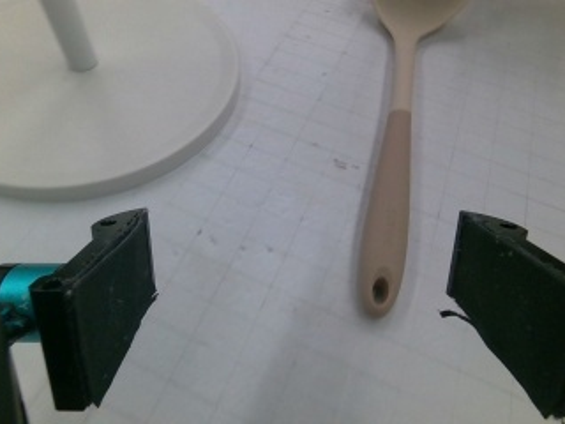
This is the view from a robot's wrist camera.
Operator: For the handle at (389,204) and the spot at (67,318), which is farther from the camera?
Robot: The handle at (389,204).
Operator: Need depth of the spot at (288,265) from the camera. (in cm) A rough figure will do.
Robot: 20 cm.
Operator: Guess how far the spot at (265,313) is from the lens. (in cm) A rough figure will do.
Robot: 19 cm.
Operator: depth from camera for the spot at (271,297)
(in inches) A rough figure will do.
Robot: 7 in.
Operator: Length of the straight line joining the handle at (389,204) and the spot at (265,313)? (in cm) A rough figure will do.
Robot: 9 cm.
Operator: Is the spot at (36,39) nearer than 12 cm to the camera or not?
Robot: No.
